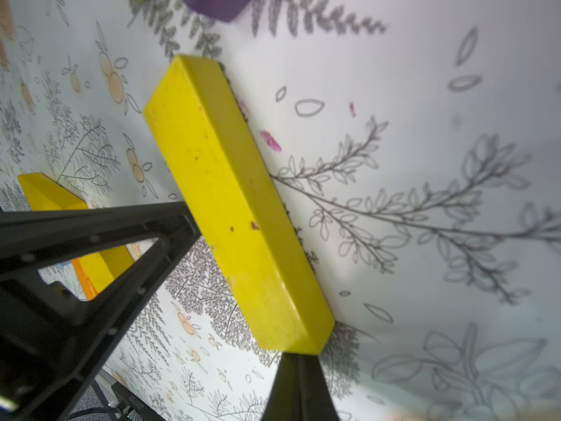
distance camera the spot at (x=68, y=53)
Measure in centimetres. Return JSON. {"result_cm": 12.5}
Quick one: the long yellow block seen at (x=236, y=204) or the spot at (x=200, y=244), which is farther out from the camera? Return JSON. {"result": "spot at (x=200, y=244)"}
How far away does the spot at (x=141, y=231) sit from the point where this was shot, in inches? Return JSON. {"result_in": 3.8}
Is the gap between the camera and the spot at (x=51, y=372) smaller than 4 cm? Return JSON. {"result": false}
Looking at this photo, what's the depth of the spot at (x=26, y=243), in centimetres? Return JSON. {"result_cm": 7.8}
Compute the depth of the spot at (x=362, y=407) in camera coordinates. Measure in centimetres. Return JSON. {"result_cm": 8.8}
